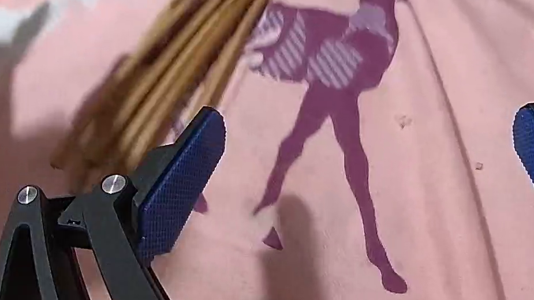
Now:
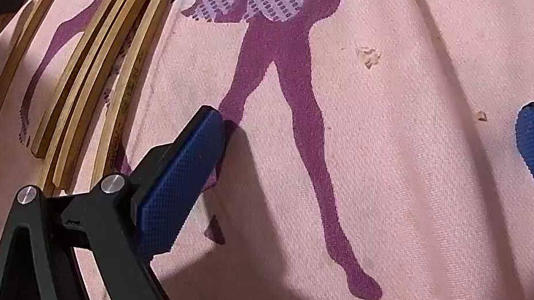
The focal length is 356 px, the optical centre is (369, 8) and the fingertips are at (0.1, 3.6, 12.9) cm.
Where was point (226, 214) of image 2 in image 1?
[285, 226]
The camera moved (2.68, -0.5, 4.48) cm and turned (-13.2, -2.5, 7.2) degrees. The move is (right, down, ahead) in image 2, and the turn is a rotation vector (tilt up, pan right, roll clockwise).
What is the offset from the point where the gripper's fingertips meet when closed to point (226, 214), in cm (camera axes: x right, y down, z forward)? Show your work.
Same point in image 1: (285, 226)
Lens distortion: too large to triangulate
Depth by eye ≈ 9.1 cm
Right of the camera ≈ -4.4 cm
Down from the camera ≈ 6.4 cm
Offset = (right, down, depth) - fingertips = (-4.4, 6.4, 9.1) - (0.1, 3.6, 12.9) = (-4.5, 2.8, -3.8) cm
Would the fingertips close on that exact spot? maybe
